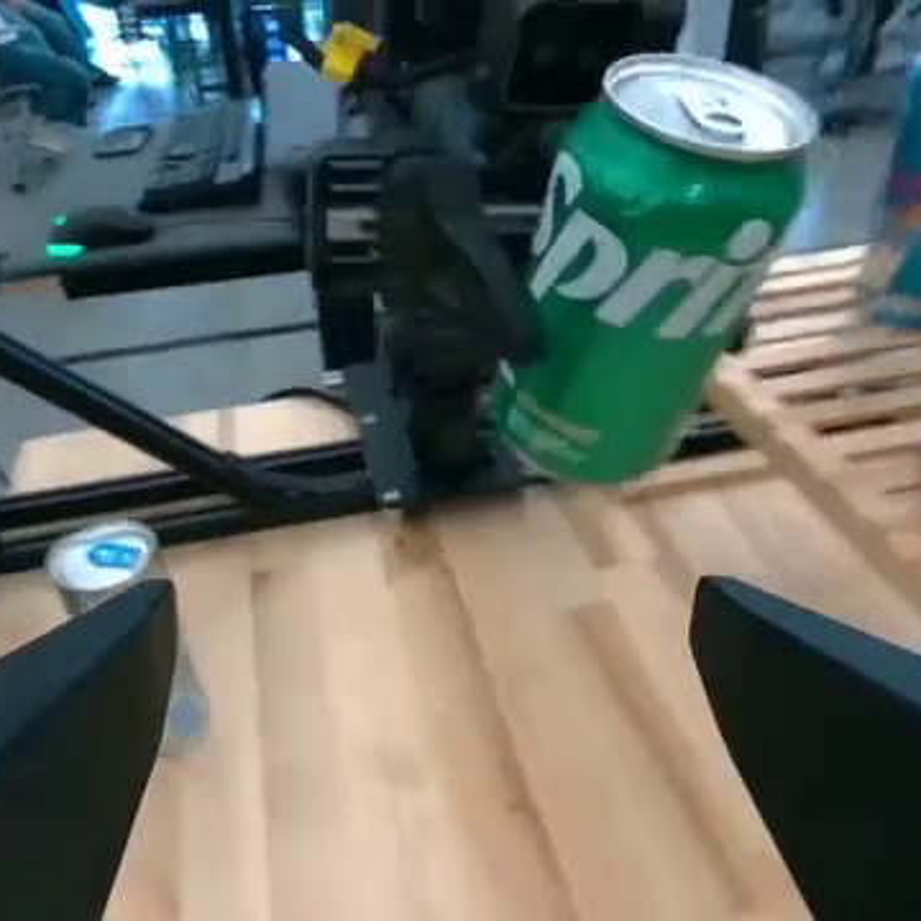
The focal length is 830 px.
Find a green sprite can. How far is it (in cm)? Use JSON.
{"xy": [656, 269], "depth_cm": 21.8}
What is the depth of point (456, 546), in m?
0.59
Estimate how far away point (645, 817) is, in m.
0.41
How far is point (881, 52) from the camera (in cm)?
407.4
